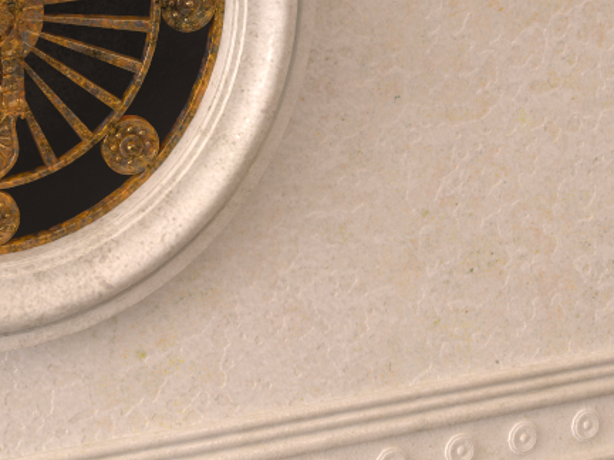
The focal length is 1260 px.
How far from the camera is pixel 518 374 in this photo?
2.81 meters

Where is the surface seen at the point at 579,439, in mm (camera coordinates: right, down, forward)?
(619, 475, 2903)

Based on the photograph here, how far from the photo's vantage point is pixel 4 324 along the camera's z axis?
227cm

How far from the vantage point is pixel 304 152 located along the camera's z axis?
8.21 feet

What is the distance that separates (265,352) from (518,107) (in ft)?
2.43

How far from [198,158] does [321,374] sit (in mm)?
578

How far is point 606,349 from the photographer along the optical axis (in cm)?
291

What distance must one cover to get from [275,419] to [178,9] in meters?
0.87

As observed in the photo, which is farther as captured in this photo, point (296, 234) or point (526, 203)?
point (526, 203)

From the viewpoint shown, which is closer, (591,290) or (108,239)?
(108,239)

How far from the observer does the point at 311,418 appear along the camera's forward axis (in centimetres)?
265

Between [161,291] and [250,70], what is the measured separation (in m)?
0.48

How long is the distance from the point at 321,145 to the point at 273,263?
0.26m

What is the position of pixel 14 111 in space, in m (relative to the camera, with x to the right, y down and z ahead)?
(-0.52, -0.21, 2.23)

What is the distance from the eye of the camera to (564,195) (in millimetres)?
2771

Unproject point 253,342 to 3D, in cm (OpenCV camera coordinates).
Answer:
(-11, 23, 257)

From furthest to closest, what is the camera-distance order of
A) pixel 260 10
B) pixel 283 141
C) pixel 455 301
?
1. pixel 455 301
2. pixel 283 141
3. pixel 260 10

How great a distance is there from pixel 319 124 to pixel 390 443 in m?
0.72

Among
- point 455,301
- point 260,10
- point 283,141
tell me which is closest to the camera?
point 260,10

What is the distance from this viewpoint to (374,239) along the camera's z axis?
2623 millimetres

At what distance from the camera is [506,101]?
2.64 m

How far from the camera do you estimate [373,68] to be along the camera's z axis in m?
2.50

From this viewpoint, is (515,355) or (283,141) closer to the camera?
(283,141)
